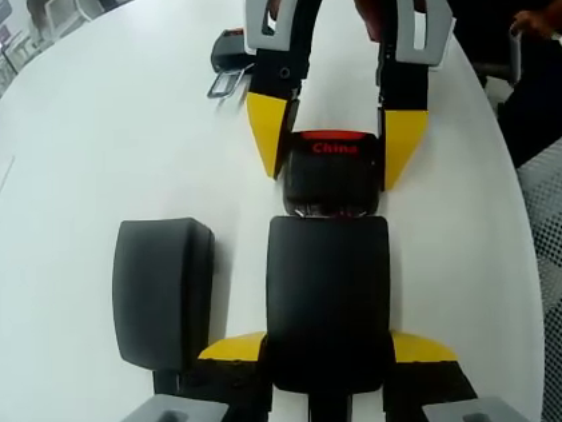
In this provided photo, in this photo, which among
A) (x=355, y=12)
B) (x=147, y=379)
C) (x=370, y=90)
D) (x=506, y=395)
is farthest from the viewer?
(x=355, y=12)

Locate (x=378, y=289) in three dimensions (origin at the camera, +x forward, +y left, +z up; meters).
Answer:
(0.100, -0.036, -0.030)

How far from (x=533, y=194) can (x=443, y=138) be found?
75mm

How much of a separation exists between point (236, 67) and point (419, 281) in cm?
20.2

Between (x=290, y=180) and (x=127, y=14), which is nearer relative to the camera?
(x=290, y=180)

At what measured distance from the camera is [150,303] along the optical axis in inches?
4.77

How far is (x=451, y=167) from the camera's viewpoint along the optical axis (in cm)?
15.3

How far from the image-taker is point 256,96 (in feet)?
0.437

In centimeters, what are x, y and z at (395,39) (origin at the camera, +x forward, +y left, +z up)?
(10.3, -4.9, 7.7)

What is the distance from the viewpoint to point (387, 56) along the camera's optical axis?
10.8cm

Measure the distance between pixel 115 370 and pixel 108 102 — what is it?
0.241 meters

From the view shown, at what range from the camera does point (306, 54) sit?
12.4cm

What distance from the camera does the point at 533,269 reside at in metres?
0.116

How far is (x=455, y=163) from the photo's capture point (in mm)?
154

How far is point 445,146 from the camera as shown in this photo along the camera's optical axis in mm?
160

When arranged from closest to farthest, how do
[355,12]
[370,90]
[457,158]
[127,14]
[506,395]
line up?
[506,395], [457,158], [370,90], [355,12], [127,14]

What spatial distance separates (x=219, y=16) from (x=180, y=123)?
0.185m

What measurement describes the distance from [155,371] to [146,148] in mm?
152

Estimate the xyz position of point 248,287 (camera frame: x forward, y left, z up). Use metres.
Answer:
(0.142, 0.017, -0.039)

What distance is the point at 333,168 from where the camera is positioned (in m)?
0.136

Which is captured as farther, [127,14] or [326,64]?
[127,14]

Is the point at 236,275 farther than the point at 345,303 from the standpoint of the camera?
Yes

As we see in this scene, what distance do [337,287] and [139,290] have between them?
9.4 cm
